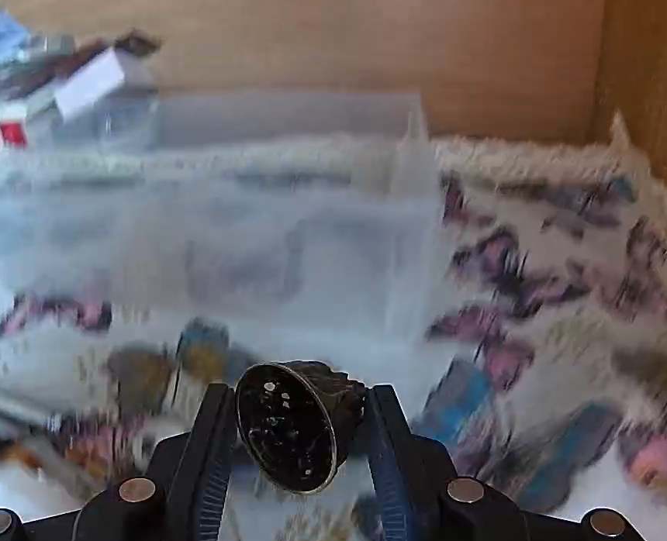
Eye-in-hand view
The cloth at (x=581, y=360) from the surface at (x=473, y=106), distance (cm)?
29.6 centimetres

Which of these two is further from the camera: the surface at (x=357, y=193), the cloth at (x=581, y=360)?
the surface at (x=357, y=193)

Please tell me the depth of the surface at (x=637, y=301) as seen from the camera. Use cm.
24.6 centimetres

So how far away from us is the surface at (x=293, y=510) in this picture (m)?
0.158 metres

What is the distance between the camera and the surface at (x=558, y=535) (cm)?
6.8 centimetres

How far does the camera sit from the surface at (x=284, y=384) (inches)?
4.4 inches

